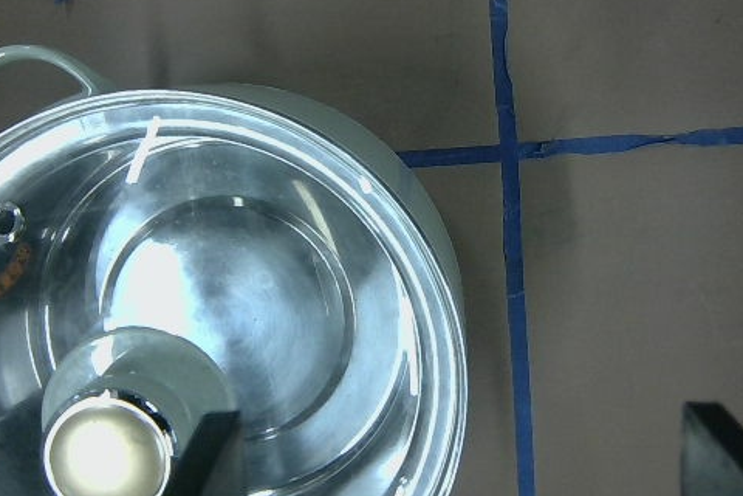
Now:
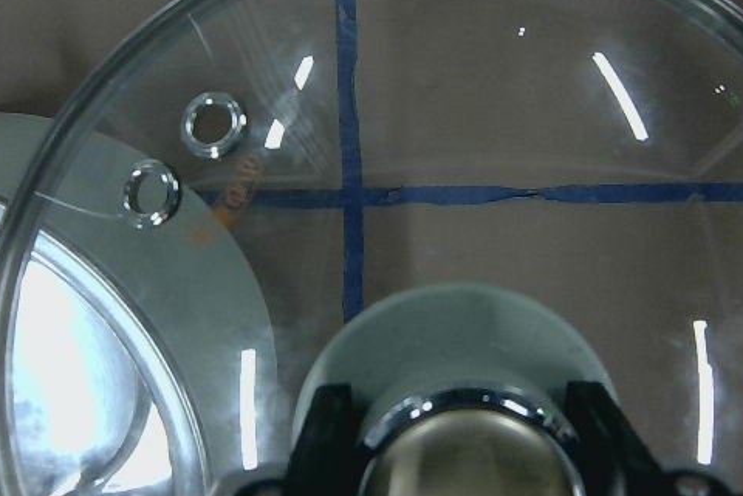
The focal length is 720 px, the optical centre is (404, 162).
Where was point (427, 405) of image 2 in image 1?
moved
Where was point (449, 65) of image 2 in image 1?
[589, 30]
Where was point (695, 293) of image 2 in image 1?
out of view
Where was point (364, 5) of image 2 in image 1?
out of view
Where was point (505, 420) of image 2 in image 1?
moved
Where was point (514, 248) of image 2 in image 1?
[655, 190]
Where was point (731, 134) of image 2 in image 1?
out of view
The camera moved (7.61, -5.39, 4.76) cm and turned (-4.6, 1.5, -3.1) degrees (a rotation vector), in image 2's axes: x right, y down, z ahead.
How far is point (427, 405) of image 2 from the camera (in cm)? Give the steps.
Match in image 1: it moved, so can't triangulate
Depth ≈ 13.3 cm
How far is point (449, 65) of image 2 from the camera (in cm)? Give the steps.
Match in image 1: (589, 30)
Lens distortion: small
Corrected for the turn = (589, 30) rotated by (4.6, -1.5, 3.1) degrees = (581, -20)
Shift in x = 581 − 449 = 132 px
Pixels from centre = 581 − 404 = 177 px
Depth = (focal length × move right − pixels from centre × move ahead) / shift = (720 × 7.61 − 177 × 4.76) / 132 = (5479.2 − 842.52) / 132 = 4636.68 / 132 = 35.1 cm
